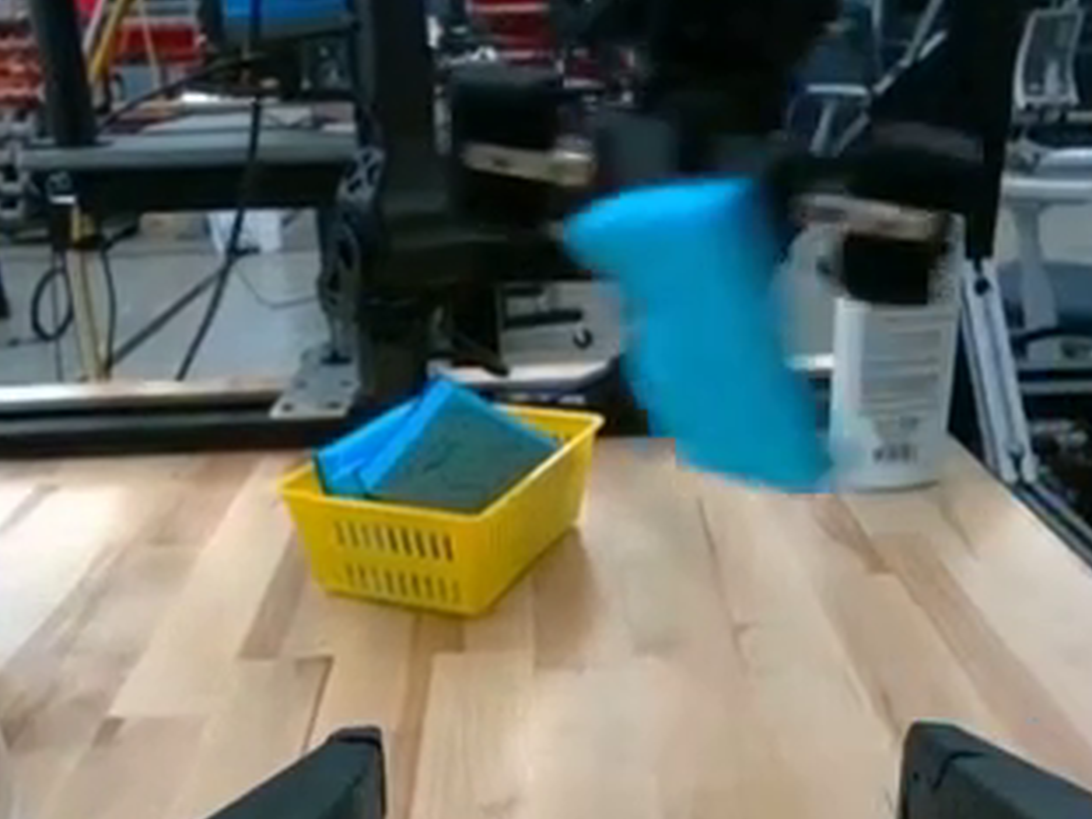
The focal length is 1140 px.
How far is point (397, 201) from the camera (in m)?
0.68
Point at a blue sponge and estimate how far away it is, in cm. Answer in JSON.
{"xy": [680, 243], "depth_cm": 33.8}
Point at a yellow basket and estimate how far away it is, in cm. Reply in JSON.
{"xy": [439, 561], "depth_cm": 52.7}
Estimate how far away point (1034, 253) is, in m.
2.50
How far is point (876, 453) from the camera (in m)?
0.66
